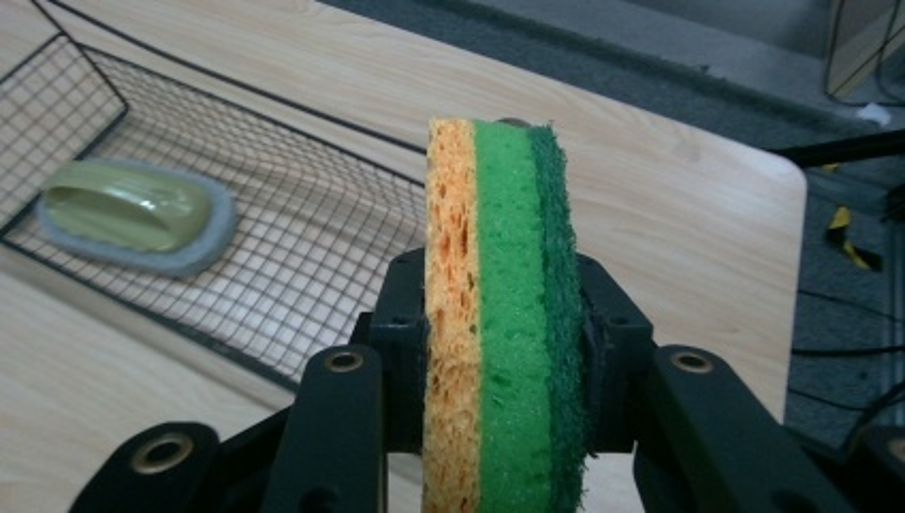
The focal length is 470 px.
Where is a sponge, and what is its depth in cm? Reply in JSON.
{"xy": [504, 400], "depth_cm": 7.2}
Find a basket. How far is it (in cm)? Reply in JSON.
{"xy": [331, 208], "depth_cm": 37.0}
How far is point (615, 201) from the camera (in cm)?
38.5
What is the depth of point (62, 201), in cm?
32.5
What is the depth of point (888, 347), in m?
1.017
